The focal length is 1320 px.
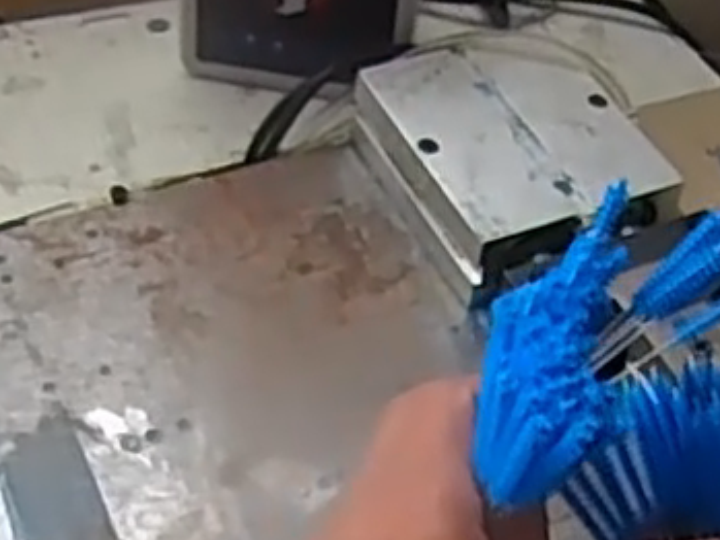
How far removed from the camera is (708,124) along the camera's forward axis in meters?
0.64

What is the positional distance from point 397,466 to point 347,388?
0.13 m

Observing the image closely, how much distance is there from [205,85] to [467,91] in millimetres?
139

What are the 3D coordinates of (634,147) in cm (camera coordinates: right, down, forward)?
(11.4, -5.1, 54.4)

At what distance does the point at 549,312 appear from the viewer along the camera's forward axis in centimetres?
36.1

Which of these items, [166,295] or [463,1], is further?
[463,1]

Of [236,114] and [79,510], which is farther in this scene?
[236,114]

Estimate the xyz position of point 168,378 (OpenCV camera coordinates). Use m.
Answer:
(-0.071, 0.040, 0.494)

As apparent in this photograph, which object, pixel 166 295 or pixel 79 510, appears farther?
pixel 166 295

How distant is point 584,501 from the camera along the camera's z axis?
16.35 inches

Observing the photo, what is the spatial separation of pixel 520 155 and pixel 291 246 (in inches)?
3.99

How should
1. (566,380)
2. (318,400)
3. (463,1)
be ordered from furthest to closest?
(463,1), (318,400), (566,380)

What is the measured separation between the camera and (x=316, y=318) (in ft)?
1.71

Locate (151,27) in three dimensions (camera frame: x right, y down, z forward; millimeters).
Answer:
(-104, -121, 657)

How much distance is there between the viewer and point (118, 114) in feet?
1.99

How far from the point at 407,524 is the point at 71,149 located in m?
0.30

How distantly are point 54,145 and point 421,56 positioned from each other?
0.17 m

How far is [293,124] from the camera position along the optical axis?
59.9 centimetres

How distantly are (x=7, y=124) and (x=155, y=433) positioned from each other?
19.3 cm

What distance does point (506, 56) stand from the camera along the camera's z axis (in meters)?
0.58

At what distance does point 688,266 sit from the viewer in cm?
37.7

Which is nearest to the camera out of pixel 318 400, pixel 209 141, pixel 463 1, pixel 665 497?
pixel 665 497

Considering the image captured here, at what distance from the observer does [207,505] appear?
0.46 meters
